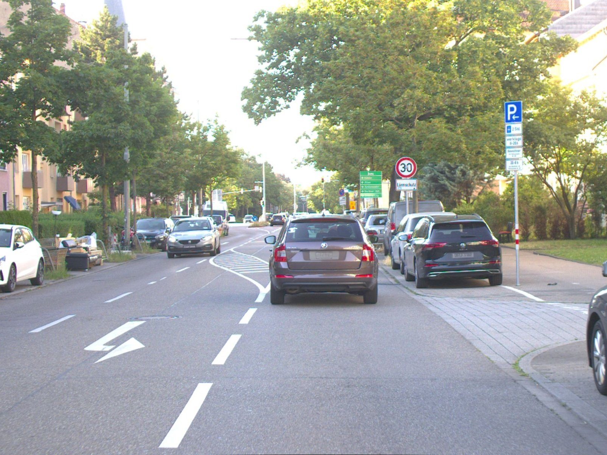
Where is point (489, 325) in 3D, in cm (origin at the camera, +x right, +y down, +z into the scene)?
(242, 128, 1690)

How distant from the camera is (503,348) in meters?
14.5

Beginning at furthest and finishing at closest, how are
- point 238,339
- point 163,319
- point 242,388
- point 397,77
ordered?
point 397,77, point 163,319, point 238,339, point 242,388

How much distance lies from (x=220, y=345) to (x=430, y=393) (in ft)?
14.2

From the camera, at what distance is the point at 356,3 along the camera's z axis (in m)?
43.2

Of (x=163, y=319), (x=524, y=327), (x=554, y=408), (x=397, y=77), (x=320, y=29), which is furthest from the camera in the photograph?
(x=320, y=29)

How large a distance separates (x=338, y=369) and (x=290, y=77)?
34.3 meters

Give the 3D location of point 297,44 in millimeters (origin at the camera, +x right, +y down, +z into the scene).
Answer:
(-188, -6134, 43862)

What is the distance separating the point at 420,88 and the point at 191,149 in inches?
1679

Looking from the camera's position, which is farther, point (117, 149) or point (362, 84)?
point (117, 149)

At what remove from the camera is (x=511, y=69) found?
42272mm

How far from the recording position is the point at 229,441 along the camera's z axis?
8.71m

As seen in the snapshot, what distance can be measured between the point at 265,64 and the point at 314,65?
7.91 ft

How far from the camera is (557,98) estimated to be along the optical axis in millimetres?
49531

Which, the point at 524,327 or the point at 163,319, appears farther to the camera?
the point at 163,319

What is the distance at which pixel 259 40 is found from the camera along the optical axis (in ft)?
151

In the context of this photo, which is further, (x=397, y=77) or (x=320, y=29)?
(x=320, y=29)

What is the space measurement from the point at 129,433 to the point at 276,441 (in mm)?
1073

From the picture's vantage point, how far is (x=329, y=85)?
37238 millimetres

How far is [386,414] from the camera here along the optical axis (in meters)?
9.88

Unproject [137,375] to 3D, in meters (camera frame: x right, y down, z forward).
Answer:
(-1.55, 1.38, 12.16)

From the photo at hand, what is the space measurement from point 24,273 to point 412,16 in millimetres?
18408

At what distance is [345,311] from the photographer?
777 inches
